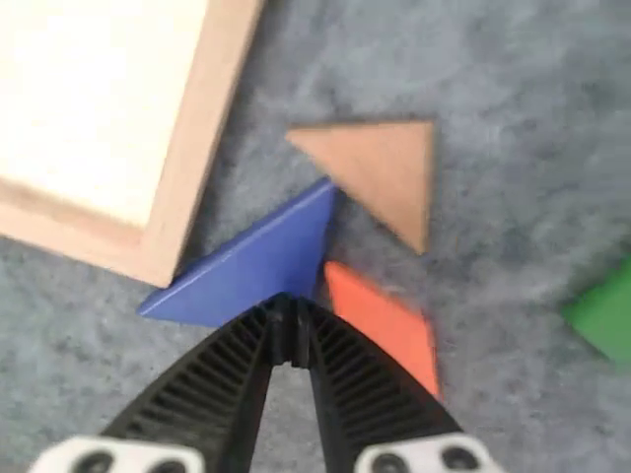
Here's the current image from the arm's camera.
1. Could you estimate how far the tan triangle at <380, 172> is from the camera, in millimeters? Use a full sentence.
The z-distance from the camera to the tan triangle at <380, 172> is 109 mm.
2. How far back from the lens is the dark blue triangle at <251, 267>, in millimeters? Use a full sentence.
Along the camera's viewing axis, the dark blue triangle at <251, 267> is 120 mm out.
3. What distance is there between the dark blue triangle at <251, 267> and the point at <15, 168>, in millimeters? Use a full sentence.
As the crow flies, the dark blue triangle at <251, 267> to the point at <15, 168> is 64 mm.
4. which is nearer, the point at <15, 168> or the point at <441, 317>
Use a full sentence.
In this photo, of the point at <15, 168> and the point at <441, 317>, the one closer to the camera is the point at <15, 168>.
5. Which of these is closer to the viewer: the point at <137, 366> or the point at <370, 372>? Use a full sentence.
When the point at <137, 366> and the point at <370, 372> are compared by distance to the camera, the closer is the point at <370, 372>.
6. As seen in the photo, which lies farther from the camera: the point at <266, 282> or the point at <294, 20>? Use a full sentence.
In terms of distance to the camera, between the point at <266, 282> and the point at <294, 20> the larger belongs to the point at <266, 282>.
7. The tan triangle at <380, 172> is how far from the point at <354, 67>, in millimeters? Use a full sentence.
The straight-line distance between the point at <354, 67> and the tan triangle at <380, 172> is 25 mm.
